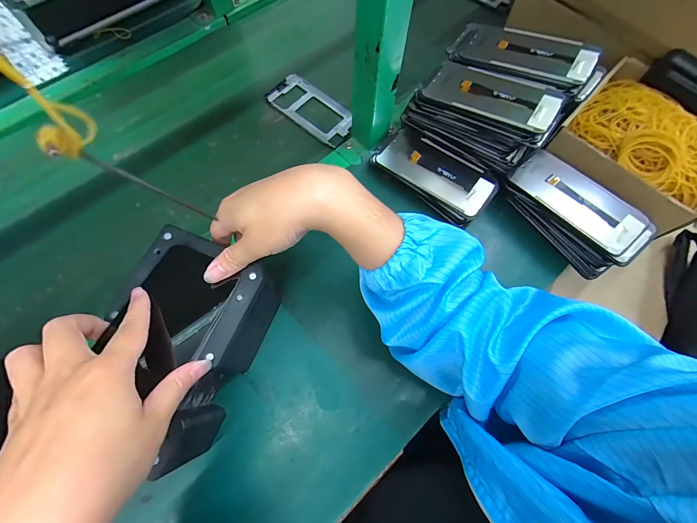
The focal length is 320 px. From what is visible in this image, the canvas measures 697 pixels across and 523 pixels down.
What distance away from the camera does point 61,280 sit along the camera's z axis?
1.351ft

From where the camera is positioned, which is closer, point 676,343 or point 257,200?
point 257,200

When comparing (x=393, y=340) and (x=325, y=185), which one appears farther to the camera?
(x=393, y=340)

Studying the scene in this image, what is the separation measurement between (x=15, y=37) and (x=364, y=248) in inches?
29.33

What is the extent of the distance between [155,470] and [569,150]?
1.827 ft

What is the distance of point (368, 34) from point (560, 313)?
0.321 metres

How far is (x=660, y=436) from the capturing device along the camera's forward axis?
0.586 ft

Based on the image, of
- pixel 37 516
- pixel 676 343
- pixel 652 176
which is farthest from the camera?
pixel 676 343

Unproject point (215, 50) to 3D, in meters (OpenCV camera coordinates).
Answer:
(-0.239, -0.380, 0.576)

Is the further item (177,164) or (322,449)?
(177,164)

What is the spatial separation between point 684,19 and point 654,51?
0.041 metres

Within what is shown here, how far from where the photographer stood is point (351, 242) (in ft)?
0.853

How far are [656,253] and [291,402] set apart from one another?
1.877 feet

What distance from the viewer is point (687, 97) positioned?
16.31 inches

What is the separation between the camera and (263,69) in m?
0.570

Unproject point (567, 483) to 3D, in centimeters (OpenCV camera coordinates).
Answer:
(13.6, 13.8, 19.9)

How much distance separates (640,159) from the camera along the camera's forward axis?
39.6 cm

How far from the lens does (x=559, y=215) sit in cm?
39.1

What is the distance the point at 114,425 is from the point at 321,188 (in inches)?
7.55

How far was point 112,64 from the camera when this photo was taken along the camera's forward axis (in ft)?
1.770

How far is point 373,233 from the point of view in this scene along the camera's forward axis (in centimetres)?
25.3

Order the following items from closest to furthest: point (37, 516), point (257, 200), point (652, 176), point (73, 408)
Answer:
point (37, 516), point (73, 408), point (257, 200), point (652, 176)

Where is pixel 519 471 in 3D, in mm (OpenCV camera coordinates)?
(119, 146, 223)
